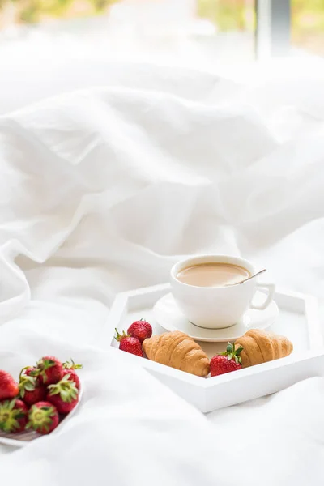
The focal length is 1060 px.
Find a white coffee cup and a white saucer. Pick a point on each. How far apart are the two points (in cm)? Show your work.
White coffee cup: pixel (217, 296), depth ≈ 133.5 cm
White saucer: pixel (213, 335), depth ≈ 133.9 cm
Gap in the image plane ≈ 5.0 cm
Depth gap = 133.9 - 133.5 = 0.4 cm
Straight-line distance = √(gap in the image plane² + depth gap²) = √(5.0² + 0.4²) = 5.0 cm
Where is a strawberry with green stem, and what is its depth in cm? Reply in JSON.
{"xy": [63, 394], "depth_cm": 115.7}
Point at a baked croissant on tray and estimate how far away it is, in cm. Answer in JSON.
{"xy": [177, 352], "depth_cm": 125.9}
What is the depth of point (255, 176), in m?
1.781
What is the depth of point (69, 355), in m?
1.280
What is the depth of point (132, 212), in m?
1.704
